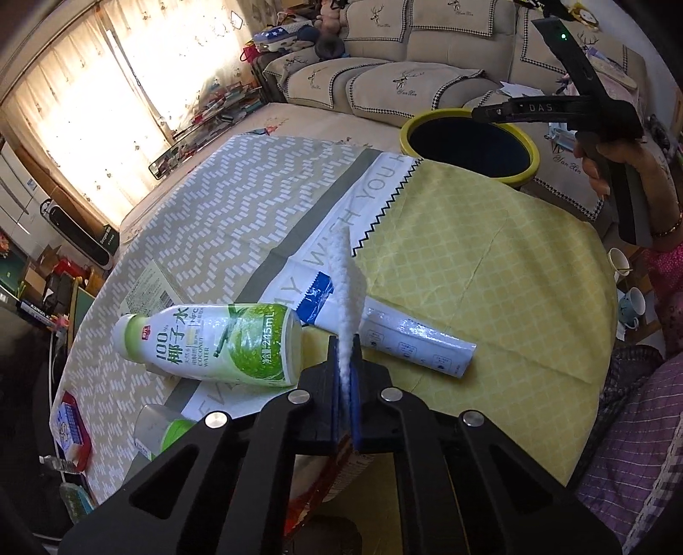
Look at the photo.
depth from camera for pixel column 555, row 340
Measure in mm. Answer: Depth: 139 mm.
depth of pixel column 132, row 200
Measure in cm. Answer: 189.2 cm, roughly.
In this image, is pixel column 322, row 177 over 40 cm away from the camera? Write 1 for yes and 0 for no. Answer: 0
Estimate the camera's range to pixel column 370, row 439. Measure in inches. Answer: Approximately 2.4 in.
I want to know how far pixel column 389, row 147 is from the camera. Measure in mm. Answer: Roughly 1126 mm from the viewpoint.
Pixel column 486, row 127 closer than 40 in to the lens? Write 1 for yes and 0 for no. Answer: 1
